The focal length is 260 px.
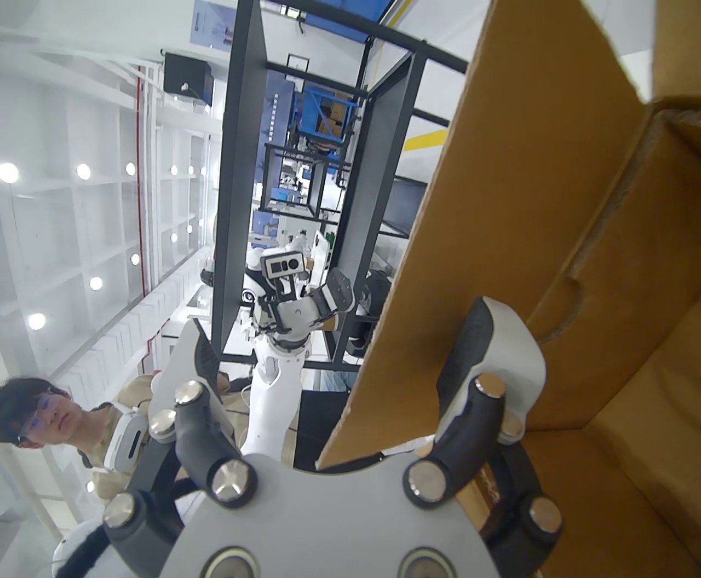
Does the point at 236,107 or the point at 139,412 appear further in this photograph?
the point at 139,412

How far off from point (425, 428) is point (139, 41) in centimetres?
415.3

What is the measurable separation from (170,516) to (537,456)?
25.4 centimetres

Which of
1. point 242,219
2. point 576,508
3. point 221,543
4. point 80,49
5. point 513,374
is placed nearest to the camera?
point 221,543

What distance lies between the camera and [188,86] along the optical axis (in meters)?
2.775

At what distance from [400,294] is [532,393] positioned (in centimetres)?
5.3

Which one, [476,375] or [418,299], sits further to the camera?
[418,299]

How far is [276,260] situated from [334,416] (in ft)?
2.156

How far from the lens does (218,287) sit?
1.948ft

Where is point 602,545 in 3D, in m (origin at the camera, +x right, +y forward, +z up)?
(0.171, 0.148, -0.163)

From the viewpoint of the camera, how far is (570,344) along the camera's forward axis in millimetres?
164

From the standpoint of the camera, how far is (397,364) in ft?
0.404

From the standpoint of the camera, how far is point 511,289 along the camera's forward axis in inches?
4.74

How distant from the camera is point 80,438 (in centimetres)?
67.3

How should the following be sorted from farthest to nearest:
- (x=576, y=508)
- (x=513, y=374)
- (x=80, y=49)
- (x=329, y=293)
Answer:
(x=80, y=49), (x=329, y=293), (x=576, y=508), (x=513, y=374)

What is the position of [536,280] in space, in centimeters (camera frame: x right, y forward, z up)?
(9.5, 12.3, 0.6)

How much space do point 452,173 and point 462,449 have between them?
0.084 metres

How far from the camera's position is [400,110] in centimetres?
51.8

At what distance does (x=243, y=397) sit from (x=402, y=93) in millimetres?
962

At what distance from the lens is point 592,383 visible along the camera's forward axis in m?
0.196

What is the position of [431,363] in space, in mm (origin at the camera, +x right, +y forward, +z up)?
(44, 128, -35)

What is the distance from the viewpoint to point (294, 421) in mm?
828

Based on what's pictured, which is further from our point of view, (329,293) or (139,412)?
(139,412)
